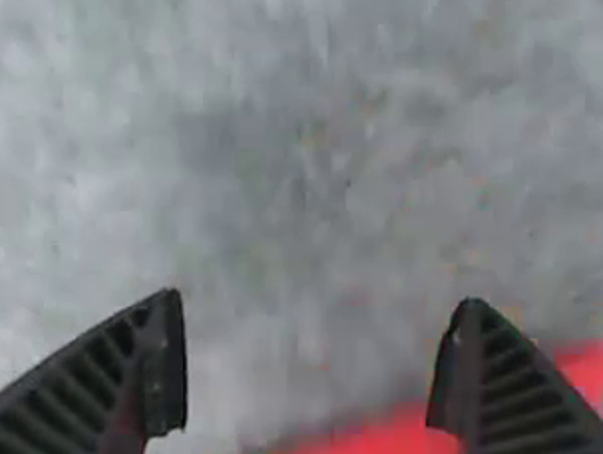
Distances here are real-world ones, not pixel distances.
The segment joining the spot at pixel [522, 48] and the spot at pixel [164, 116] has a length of 62 mm.
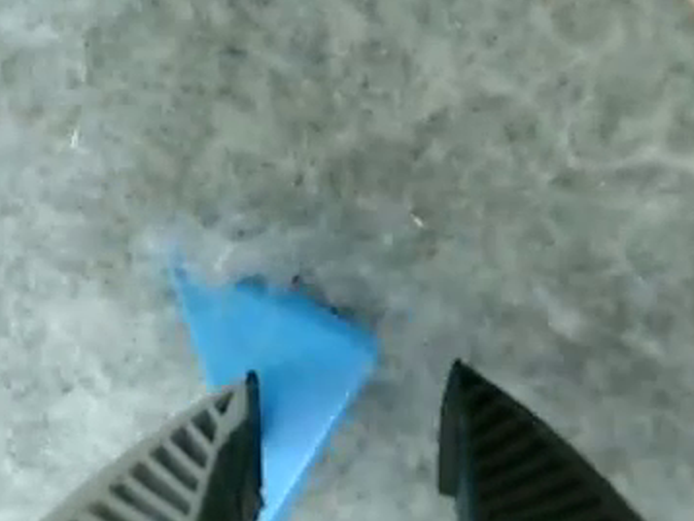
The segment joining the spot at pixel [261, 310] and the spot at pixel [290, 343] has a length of 7 mm.
